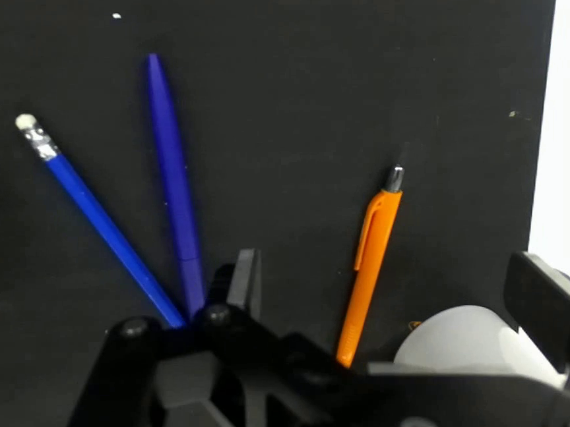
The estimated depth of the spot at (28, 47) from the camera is 16.7 cm.
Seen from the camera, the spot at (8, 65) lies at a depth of 16.8 cm.
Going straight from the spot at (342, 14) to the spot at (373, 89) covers 3.6 cm.
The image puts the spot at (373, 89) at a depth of 20.5 cm.
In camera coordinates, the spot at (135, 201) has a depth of 20.1 cm.
